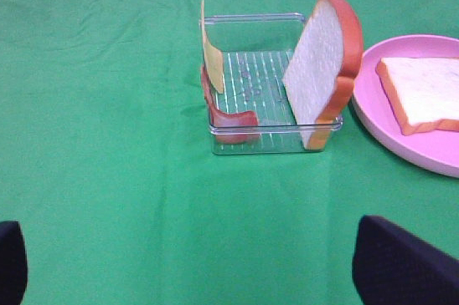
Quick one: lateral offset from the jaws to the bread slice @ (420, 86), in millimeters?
Just about 264 millimeters to the right.
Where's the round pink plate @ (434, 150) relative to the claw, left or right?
Confirmed: right.
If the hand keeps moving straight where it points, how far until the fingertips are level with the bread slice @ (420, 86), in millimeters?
352 millimeters along the approach axis.
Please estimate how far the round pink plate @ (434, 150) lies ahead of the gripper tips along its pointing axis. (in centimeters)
Roughly 30.3 centimeters.
